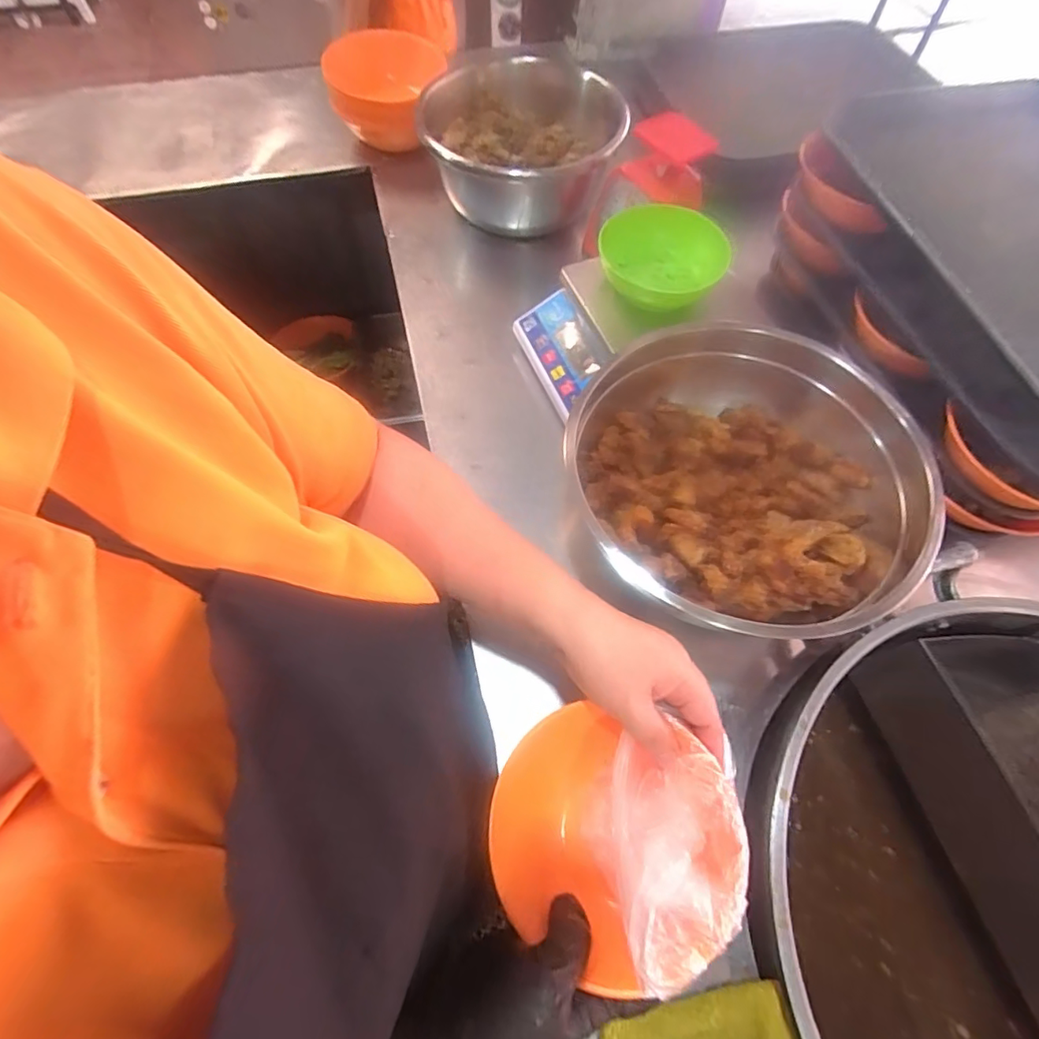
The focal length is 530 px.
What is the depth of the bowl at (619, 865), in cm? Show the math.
Edges: (588, 702), (590, 994)
True size ~ 18.4 cm
Apparent size = sqrt((590 - 588)**2 + (994 - 702)**2) = 292 px
Depth = focal length * true size / apparent size = 530 * 18.4 / 292 = 33.4 cm
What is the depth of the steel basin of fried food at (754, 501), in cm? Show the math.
Edges: (572, 482), (941, 482)
True size ~ 33.6 cm
Apparent size = 941 - 572 = 369 px
Depth = focal length * true size / apparent size = 530 * 33.6 / 369 = 48.3 cm
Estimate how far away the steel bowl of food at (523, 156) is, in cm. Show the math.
Edges: (416, 124), (630, 124)
True size ~ 30.5 cm
Apparent size = 630 - 416 = 214 px
Depth = focal length * true size / apparent size = 530 * 30.5 / 214 = 75.5 cm
